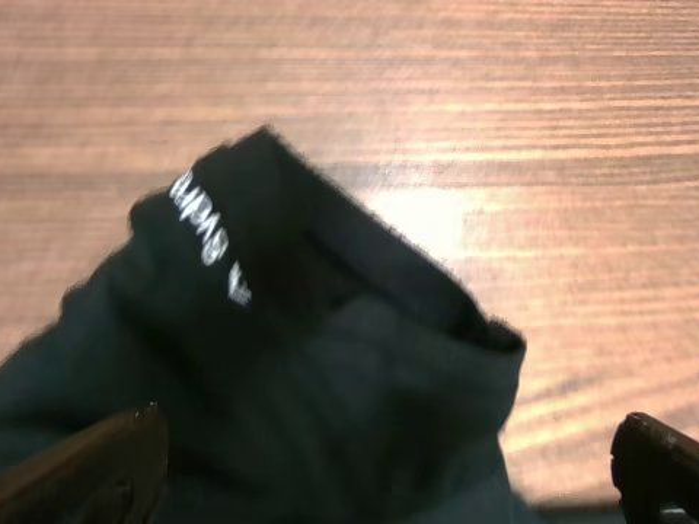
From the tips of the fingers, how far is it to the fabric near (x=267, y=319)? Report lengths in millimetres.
Straight-line range from the fingertips to the fabric: 102 millimeters.
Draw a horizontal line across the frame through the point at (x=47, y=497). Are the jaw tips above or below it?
The jaw tips appear above the point at (x=47, y=497) in the frame.
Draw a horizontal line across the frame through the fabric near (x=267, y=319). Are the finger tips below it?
Yes.
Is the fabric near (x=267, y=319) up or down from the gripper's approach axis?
To aim directly at the fabric near (x=267, y=319), the end effector must shift, in its own frame, down.
